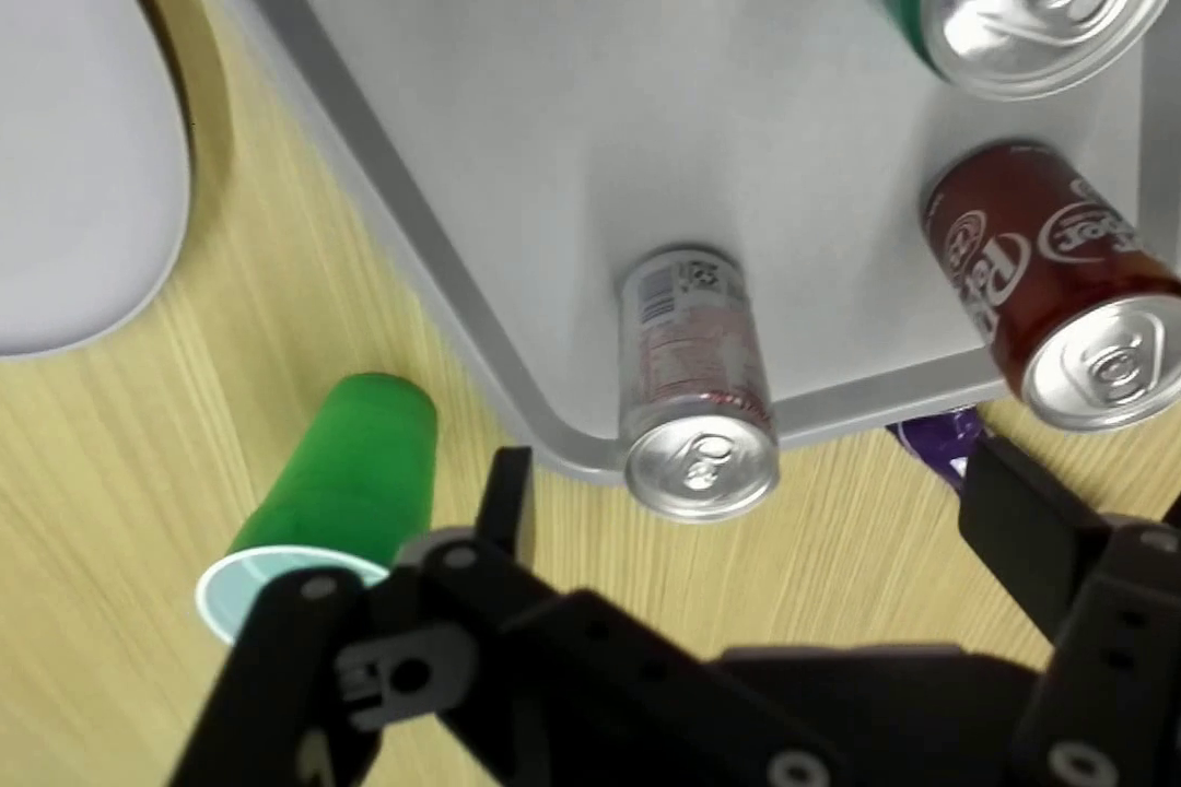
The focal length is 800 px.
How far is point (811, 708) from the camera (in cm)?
8.5
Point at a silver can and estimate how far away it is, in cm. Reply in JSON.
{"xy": [694, 349], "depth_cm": 28.0}
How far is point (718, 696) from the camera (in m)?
0.08
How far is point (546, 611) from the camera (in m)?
0.09
